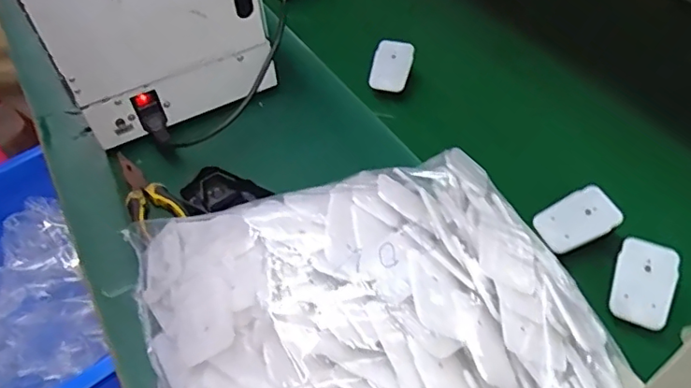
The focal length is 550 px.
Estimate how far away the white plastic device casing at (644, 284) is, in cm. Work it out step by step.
Opposite edges: (655, 243), (632, 324)
True size: about 7.0 cm
Apparent size = sqrt((655 - 632)^2 + (324 - 243)^2) = 84 px
Distance = focal length * true size / apparent size = 550 * 7.0 / 84 = 45.8 cm
